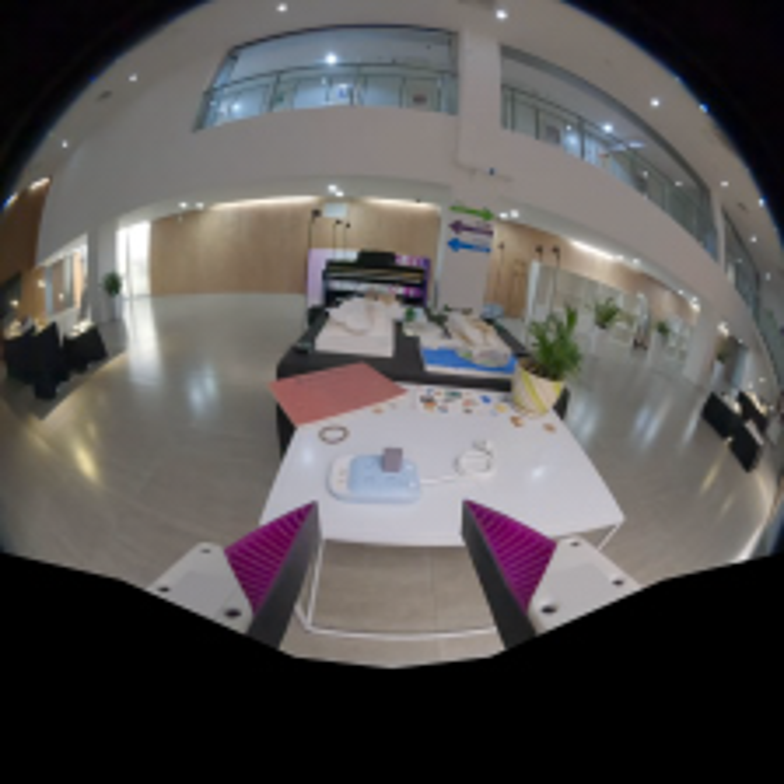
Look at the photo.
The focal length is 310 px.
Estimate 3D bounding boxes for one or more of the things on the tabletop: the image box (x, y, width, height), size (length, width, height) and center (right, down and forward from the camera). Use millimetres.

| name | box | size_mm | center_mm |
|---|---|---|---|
| light blue power strip | [329, 455, 91, 49] | [178, 92, 34] | [-39, 185, 605] |

